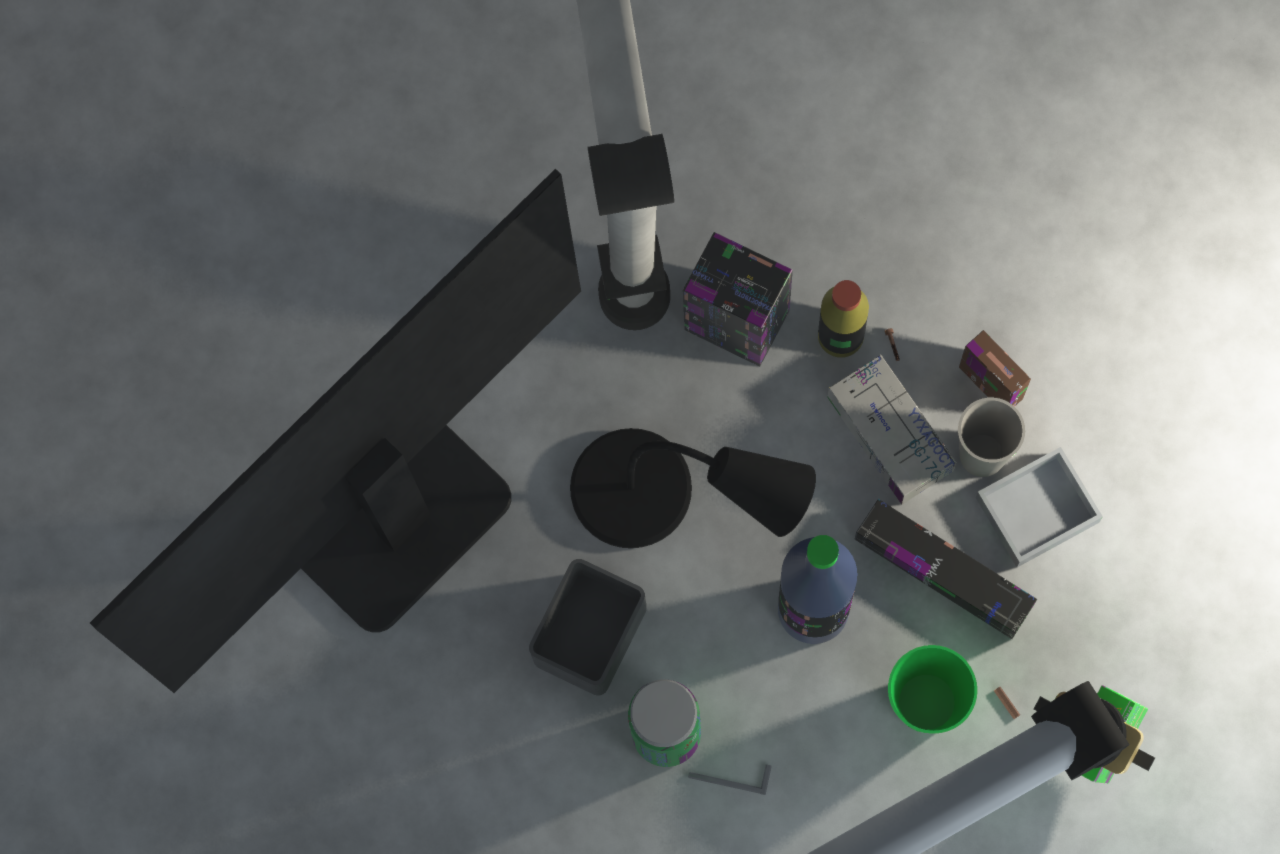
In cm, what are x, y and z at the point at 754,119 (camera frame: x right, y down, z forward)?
(12.8, -34.2, 308.7)

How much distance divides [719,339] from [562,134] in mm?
304

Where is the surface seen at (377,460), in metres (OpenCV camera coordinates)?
(-0.257, 0.033, 2.712)

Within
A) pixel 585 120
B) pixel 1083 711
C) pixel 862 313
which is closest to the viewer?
pixel 1083 711

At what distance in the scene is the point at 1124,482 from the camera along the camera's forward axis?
9.746 feet

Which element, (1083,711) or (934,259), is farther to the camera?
(934,259)

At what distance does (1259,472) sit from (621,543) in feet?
2.256

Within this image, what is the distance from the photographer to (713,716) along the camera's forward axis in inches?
114.99

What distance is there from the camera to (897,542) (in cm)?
292.4

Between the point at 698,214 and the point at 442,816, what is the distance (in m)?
0.715

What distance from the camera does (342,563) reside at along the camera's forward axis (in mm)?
2964

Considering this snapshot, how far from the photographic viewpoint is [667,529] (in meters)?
2.956

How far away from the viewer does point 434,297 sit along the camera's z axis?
252.0cm

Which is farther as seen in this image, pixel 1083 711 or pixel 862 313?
pixel 862 313

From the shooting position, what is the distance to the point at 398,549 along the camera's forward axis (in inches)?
116.77

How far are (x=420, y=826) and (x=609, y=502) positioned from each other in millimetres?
396

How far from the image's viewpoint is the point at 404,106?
310.3 cm
